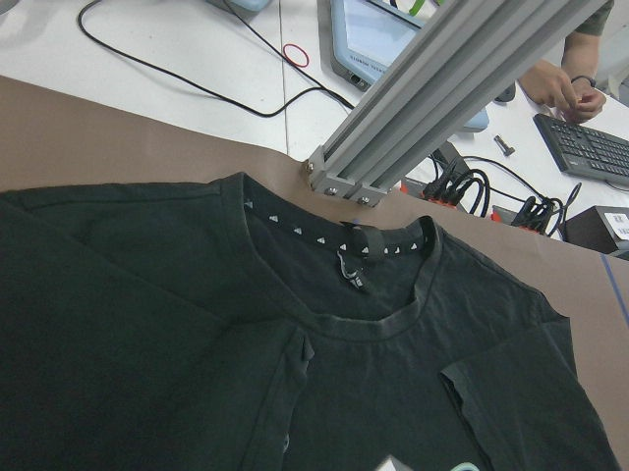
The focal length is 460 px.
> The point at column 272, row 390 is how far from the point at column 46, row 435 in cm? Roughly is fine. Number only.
12
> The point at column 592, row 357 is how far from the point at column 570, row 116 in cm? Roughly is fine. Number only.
70
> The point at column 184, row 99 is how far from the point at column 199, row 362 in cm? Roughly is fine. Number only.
34
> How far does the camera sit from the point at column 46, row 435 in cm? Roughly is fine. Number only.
21
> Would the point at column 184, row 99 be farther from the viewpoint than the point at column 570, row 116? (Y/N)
N.
